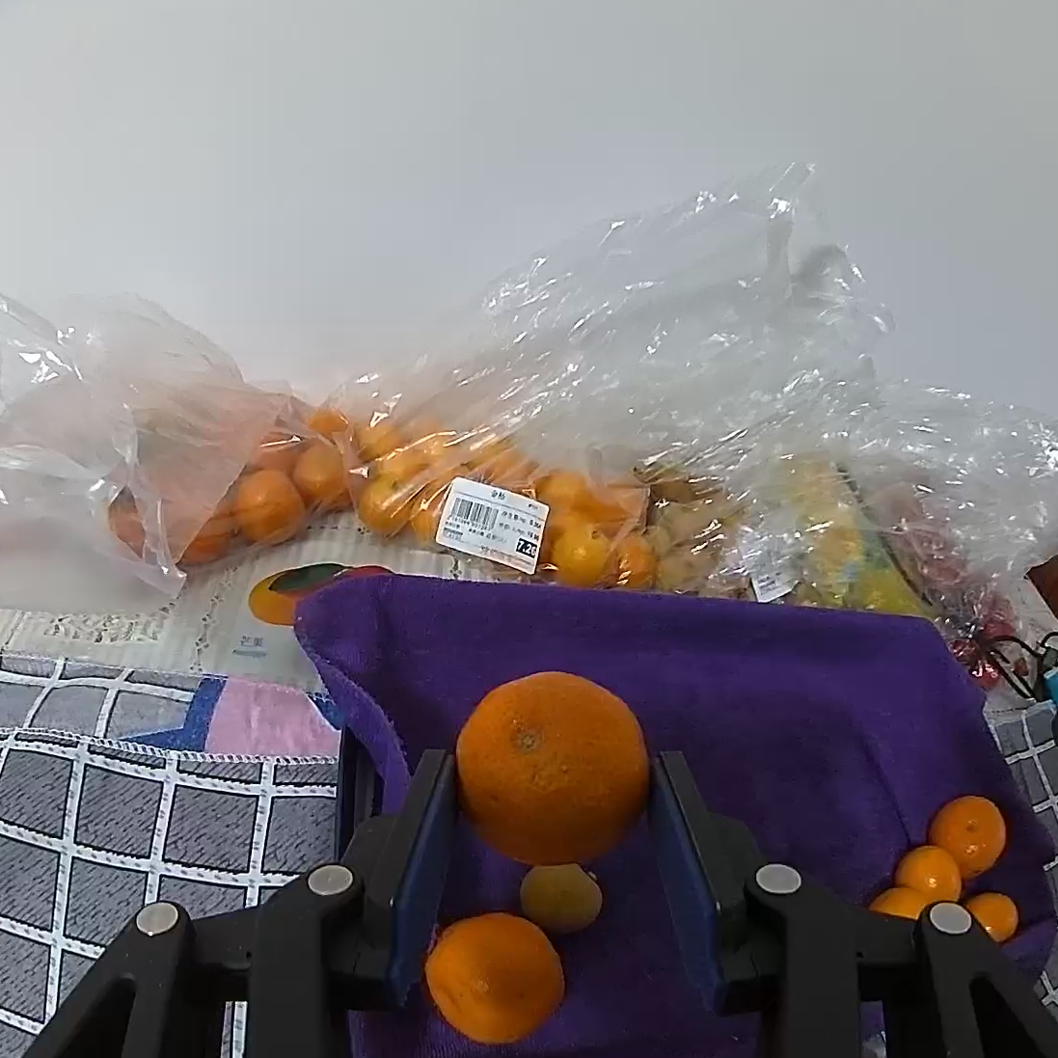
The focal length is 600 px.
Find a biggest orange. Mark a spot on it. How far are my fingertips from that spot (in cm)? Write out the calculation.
Where the fingertips would meet: at (549, 772), depth ≈ 13.1 cm
Biggest orange: at (553, 749), depth ≈ 10.8 cm
Forward = object depth - fingertip depth = 10.8 - 13.1 = -2.3 cm
Right of the fingertips ≈ 0.1 cm
Down from the fingertips ≈ -1.0 cm
Straight-line distance = sqrt(forward^2 + right^2 + down^2) = sqrt((-2.3)^2 + 0.1^2 + (-1.0)^2) = 2.5 cm
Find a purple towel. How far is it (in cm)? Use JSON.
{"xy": [827, 728], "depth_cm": 28.3}
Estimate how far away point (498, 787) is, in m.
0.107
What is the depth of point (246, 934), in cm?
6.8
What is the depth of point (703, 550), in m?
0.315
